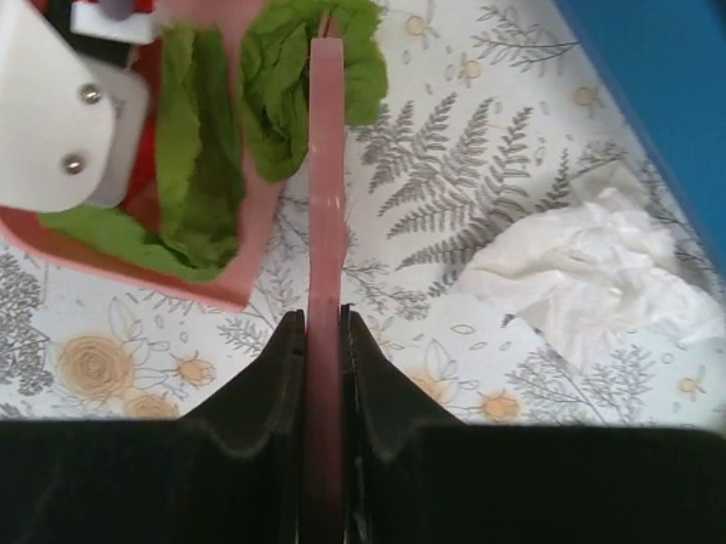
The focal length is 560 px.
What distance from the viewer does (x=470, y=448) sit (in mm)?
34

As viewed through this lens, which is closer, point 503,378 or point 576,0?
point 576,0

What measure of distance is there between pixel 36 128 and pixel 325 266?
87 millimetres

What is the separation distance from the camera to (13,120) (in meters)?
0.14

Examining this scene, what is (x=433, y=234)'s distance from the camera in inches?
11.44

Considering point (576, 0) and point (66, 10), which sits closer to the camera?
point (66, 10)

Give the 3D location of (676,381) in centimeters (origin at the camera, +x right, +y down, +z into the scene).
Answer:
(17.7, 6.2, 32.9)

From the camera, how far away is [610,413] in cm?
33.3

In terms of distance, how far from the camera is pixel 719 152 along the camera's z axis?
275mm

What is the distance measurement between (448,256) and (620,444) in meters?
0.26

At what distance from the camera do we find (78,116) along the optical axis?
14.5 cm

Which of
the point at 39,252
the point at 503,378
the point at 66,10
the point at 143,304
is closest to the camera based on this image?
the point at 66,10

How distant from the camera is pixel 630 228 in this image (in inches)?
10.42

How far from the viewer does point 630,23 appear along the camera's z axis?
0.25m

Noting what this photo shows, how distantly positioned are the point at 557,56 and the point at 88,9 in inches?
8.39

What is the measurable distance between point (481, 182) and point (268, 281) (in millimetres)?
120

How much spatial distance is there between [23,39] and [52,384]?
0.756 feet

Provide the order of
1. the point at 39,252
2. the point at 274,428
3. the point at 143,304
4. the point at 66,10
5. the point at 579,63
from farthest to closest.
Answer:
the point at 143,304
the point at 579,63
the point at 39,252
the point at 66,10
the point at 274,428

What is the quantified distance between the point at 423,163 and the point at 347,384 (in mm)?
197

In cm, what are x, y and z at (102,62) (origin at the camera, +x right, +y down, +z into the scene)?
(-7.2, -5.8, 14.8)

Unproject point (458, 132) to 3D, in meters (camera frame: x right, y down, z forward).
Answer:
(0.046, -0.068, 0.274)

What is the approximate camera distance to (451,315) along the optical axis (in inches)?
12.06

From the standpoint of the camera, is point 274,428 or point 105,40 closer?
point 274,428
